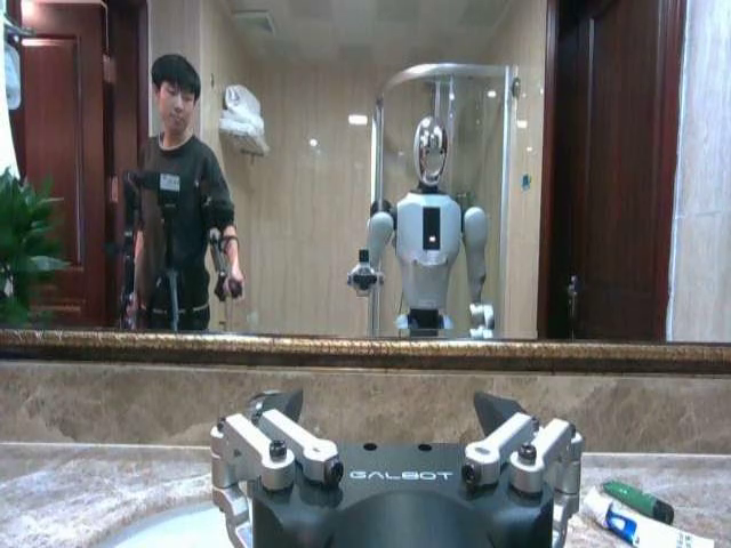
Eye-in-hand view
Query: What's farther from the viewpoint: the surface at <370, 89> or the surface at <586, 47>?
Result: the surface at <370, 89>
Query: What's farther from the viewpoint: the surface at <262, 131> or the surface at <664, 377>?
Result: the surface at <262, 131>
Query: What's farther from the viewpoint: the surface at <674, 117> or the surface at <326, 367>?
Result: the surface at <674, 117>
